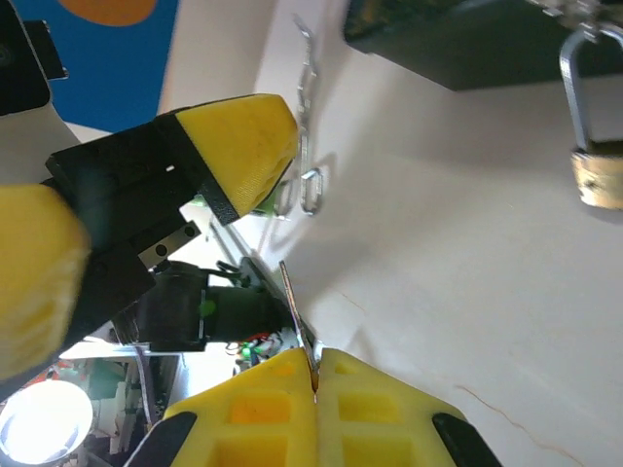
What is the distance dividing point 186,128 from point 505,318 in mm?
184

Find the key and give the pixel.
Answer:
(294, 315)

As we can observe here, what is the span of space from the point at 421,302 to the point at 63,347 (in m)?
0.198

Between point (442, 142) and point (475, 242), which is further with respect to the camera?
point (442, 142)

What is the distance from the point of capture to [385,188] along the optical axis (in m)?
0.294

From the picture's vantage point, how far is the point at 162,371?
35.01 inches

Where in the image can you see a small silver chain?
[305,146]

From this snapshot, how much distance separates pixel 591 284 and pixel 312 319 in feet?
0.777

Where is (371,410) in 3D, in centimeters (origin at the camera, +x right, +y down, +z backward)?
(1.2, 3.4, -7.2)

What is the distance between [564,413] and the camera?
166 mm

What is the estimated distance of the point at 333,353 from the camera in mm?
89

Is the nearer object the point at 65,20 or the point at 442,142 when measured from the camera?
the point at 442,142

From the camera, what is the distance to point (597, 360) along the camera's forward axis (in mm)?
158

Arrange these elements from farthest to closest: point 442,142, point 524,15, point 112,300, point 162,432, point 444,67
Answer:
1. point 442,142
2. point 444,67
3. point 112,300
4. point 524,15
5. point 162,432

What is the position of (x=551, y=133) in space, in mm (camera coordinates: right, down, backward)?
(120, -50, -188)

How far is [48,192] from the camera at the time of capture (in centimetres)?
7.7

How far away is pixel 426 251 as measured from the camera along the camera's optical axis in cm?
24.9

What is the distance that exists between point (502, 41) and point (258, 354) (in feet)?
1.225

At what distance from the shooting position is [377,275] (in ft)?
0.948
